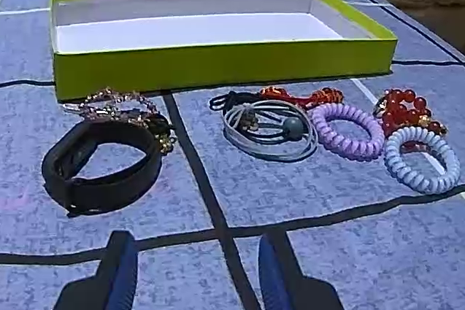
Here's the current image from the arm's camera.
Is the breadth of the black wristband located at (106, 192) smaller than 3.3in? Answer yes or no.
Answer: Yes
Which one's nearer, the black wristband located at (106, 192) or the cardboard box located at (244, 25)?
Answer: The black wristband
